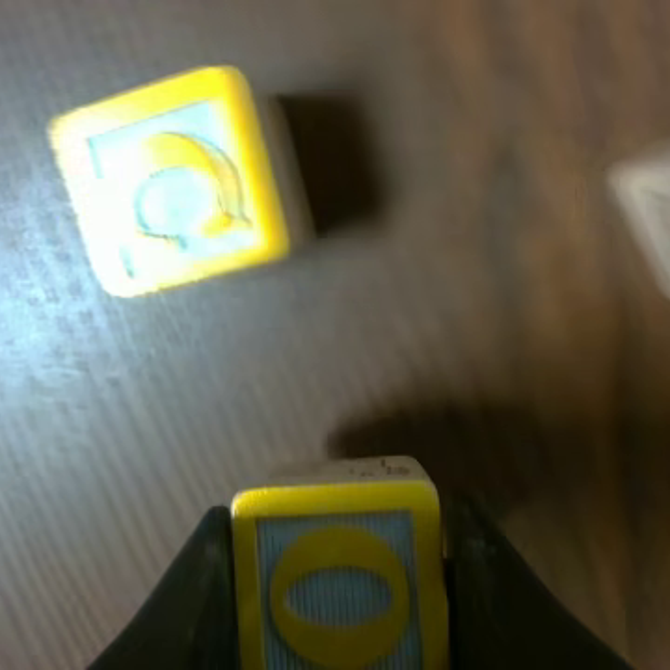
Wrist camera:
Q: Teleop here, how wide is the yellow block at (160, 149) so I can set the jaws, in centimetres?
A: 3.2 centimetres.
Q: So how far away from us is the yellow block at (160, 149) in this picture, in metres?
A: 0.092 metres.
